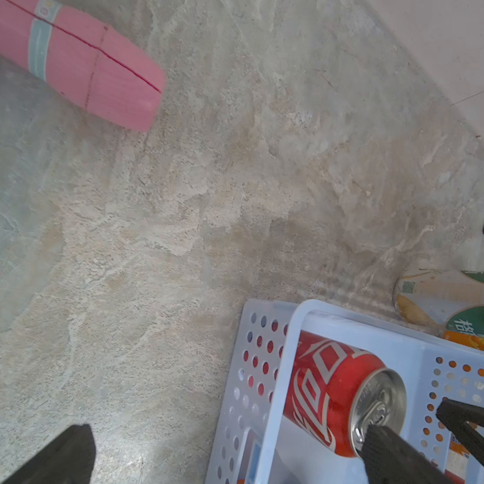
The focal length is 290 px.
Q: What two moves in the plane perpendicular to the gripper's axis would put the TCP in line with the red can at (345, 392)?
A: Right by 2.6 inches, down by 1.9 inches
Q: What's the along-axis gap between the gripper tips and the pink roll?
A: 4.8 inches
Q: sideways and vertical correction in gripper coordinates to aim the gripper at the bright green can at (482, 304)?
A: Right by 9.6 inches, down by 2.6 inches
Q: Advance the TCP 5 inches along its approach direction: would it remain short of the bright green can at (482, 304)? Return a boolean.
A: True
